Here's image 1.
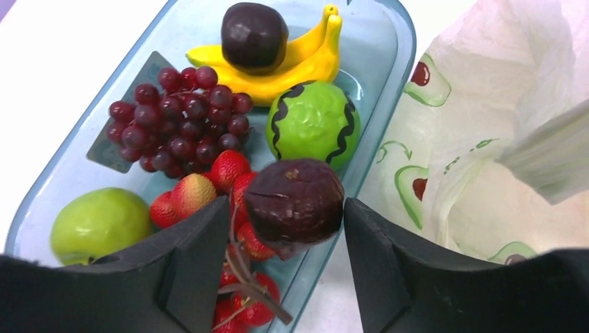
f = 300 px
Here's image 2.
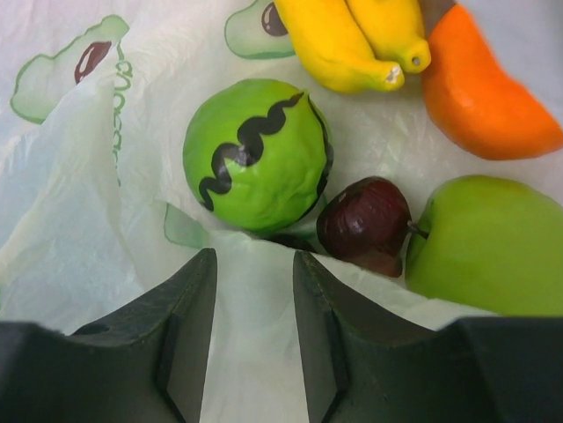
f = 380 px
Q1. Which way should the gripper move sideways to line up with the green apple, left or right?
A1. right

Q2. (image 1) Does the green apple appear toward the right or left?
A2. left

